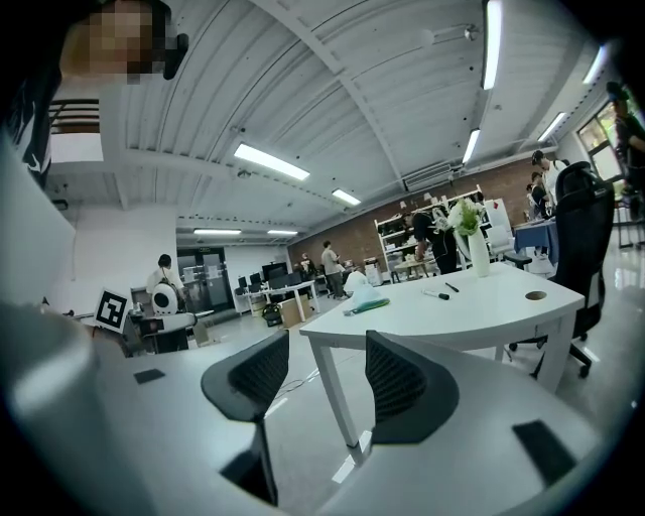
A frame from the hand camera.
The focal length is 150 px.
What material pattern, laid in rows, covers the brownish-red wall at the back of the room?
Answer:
Brick
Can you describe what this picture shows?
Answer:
A wide-angle view of a bright indoor workspace with white tables, black chairs, a vase with greenery and several people in the background.
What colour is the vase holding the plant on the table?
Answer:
The vase is white.
what is distance of the pen at pixel x=439, y=295 to the camera
Give it in meters. Round it.
Answer:
Somewhere near 0.4 meters.
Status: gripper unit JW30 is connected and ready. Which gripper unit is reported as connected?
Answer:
Unit JW30
Is the spot at pixel x=365, y=301 nearer than 1 meter to the camera or not? Yes or no?
Answer:
Yes
